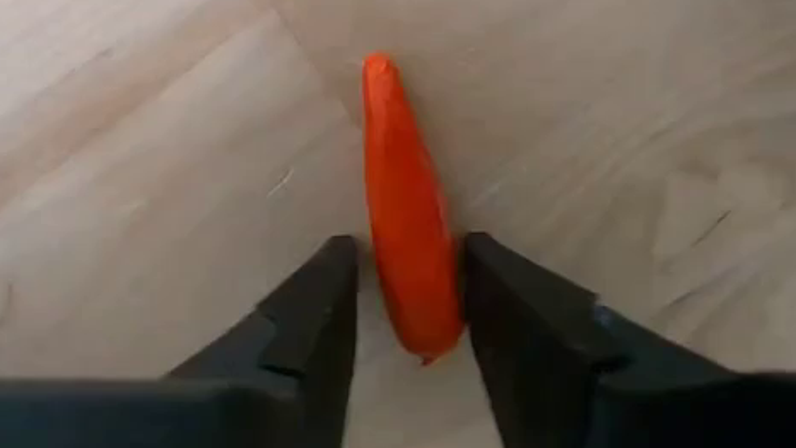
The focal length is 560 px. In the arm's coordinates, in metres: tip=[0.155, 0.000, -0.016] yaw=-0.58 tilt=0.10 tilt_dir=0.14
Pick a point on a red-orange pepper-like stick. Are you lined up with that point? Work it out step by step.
Red-orange pepper-like stick: pixel (410, 233)
Spot straight below the gripper: (404, 264)
Gap right in the image: about -0.001 m
Gap up in the image: about 0.012 m
Image right, in the arm's axes = (cos(yaw), sin(yaw)) = (cos(-0.58), sin(-0.58)) = (0.836, -0.548)
Image up, in the arm's axes = (-sin(yaw), cos(yaw)) = (0.548, 0.836)
Move = gap right * image right + gap up * image up = -0.001 * (0.836, -0.548) + 0.012 * (0.548, 0.836) = (0.006, 0.011) m
New position = tip + move = (0.155, 0.000) + (0.006, 0.011) = (0.161, 0.011) m
Length of the move = sqrt(0.006^2 + 0.011^2) = 0.013 m
Lined up (within 0.02 m)? 0.013 < 0.02, so yes
